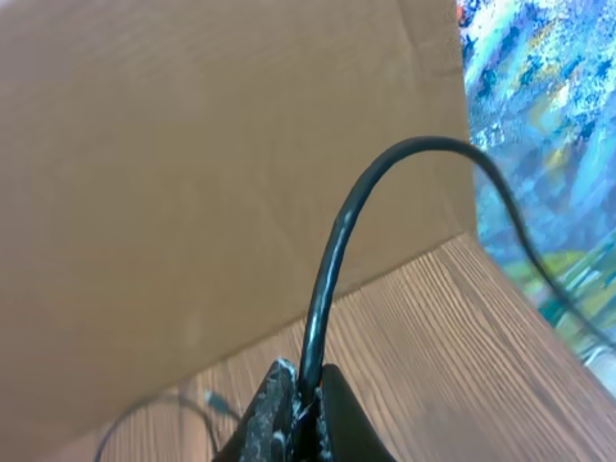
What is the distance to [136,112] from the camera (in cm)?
30.1

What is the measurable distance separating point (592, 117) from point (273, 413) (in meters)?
0.569

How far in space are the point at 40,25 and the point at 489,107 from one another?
395 millimetres

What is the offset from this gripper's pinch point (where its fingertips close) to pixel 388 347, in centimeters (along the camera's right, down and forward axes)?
(8.8, 9.5, 36.7)

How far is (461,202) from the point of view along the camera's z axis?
48.4cm

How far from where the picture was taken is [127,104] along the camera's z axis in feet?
0.967

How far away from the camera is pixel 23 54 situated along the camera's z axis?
256 mm

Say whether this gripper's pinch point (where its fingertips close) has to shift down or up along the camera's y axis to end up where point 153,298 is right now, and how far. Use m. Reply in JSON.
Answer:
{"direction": "down", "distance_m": 0.034}

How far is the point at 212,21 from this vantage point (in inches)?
11.04

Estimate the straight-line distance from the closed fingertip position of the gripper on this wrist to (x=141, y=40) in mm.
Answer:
264

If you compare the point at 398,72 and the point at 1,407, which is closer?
the point at 398,72

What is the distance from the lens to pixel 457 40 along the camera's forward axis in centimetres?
34.5

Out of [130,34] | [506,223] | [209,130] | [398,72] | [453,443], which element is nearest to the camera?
[130,34]

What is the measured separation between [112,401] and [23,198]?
1.021 feet

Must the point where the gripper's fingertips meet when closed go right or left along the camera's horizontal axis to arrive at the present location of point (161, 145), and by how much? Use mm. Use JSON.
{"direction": "left", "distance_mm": 115}

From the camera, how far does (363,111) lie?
1.194 ft

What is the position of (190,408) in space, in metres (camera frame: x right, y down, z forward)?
(-0.144, 0.218, 0.512)

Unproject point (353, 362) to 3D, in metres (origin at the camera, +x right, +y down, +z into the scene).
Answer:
(0.051, 0.148, 0.467)

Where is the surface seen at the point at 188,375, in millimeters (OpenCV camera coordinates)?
(-154, 185, 536)

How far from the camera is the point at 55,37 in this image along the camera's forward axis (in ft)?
0.841

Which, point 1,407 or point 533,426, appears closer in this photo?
point 533,426

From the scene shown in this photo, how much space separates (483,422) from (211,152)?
1.138ft

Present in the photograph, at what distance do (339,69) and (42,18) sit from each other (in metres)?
0.201

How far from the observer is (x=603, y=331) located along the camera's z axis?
100.0 cm

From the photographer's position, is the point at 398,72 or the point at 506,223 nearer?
the point at 398,72

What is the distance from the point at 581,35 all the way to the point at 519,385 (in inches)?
13.82

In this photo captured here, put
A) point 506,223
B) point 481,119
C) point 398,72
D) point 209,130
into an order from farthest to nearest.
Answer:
point 506,223, point 481,119, point 398,72, point 209,130
